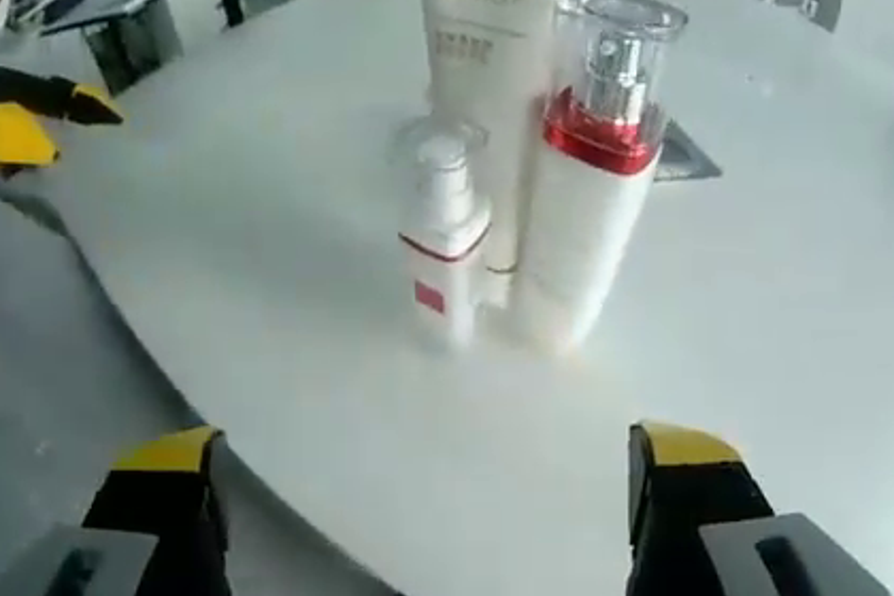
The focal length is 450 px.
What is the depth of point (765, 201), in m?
0.284
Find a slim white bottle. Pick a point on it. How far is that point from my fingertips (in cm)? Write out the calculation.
Where the fingertips would meet: pixel (463, 421), depth ≈ 12.8 cm
Slim white bottle: pixel (443, 226), depth ≈ 15.6 cm
Ahead = object depth - fingertip depth = 15.6 - 12.8 = 2.8 cm
Right of the fingertips ≈ -0.5 cm
Down from the fingertips ≈ -5.9 cm
Distance = sqrt(ahead^2 + right^2 + down^2) = sqrt(2.8^2 + (-0.5)^2 + (-5.9)^2) = 6.5 cm
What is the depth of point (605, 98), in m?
0.126
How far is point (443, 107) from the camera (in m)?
0.174
